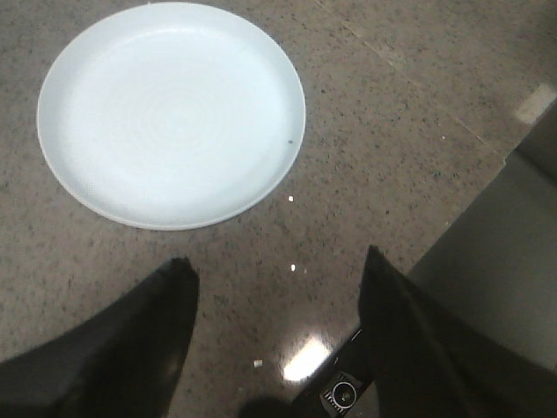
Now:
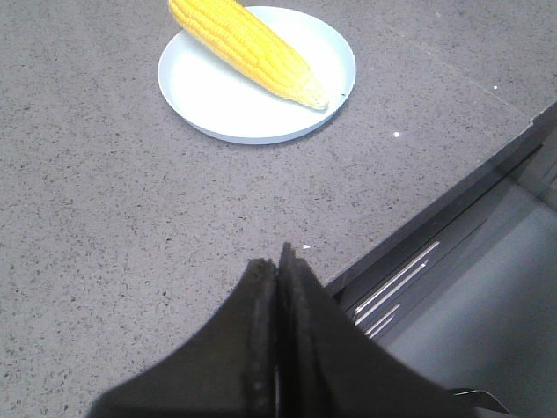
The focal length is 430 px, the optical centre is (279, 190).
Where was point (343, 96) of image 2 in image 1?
[291, 144]
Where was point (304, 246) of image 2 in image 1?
[255, 363]
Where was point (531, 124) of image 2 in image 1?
[503, 165]
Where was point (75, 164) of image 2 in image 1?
out of view
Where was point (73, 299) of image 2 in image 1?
out of view
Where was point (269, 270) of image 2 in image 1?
on the gripper
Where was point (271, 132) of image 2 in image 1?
[205, 201]
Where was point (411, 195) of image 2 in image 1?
hidden
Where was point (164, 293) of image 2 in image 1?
out of view
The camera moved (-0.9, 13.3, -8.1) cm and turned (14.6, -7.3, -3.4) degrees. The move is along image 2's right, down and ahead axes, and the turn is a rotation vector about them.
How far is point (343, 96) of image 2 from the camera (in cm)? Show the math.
Match in image 1: (291, 144)
Lens distortion: small
With the camera's turn undone = (291, 144) rotated by (-14.6, 7.3, 3.4) degrees = (346, 257)
Shift in y = 257 - 96 = 161 px
Pixels from centre = 257 - 190 = 67 px
Depth = (focal length * move down - pixels from centre * move ahead) / shift = (430 * 13.3 - 67 * (-8.1)) / 161 = (5719 - (-542.7)) / 161 = 6261.7 / 161 = 38.9 cm
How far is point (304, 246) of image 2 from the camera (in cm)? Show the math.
Match in image 1: (255, 363)
Lens distortion: small
With the camera's turn undone = (255, 363) rotated by (-14.6, 7.3, 3.4) degrees = (295, 508)
Shift in y = 508 - 246 = 262 px
Pixels from centre = 508 - 190 = 318 px
Depth = (focal length * move down - pixels from centre * move ahead) / shift = (430 * 13.3 - 318 * (-8.1)) / 262 = (5719 - (-2575.8)) / 262 = 8294.8 / 262 = 31.7 cm
